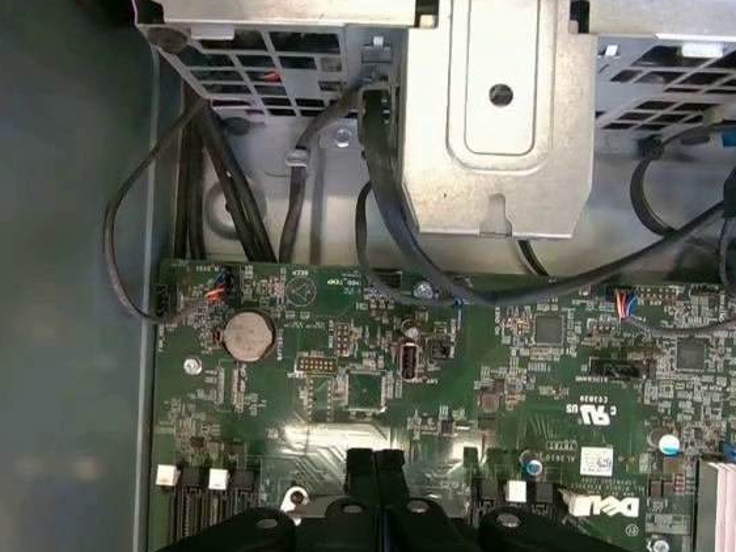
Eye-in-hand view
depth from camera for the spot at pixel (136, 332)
202 millimetres.
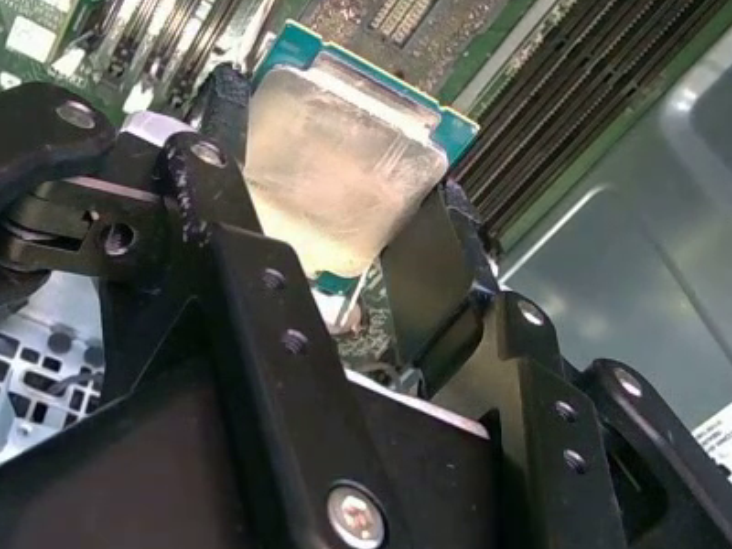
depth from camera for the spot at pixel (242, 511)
67 millimetres.
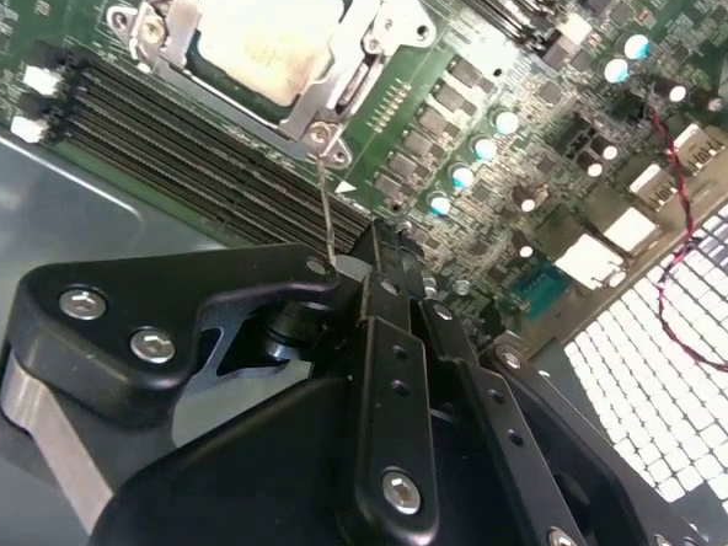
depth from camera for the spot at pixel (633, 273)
191 millimetres.
